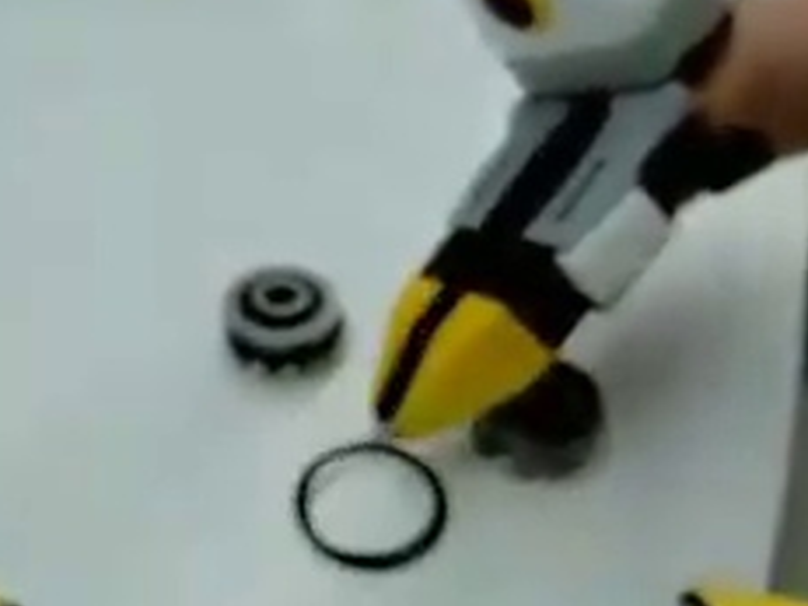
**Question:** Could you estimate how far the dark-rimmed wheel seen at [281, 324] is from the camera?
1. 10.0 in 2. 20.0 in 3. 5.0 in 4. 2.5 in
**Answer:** 1. 10.0 in

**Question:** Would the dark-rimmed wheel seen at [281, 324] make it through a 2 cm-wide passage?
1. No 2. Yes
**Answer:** 1. No

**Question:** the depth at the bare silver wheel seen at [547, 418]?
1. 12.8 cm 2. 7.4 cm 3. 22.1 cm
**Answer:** 3. 22.1 cm

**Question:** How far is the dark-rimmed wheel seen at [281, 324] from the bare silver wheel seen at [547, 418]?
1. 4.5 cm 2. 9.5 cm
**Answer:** 2. 9.5 cm

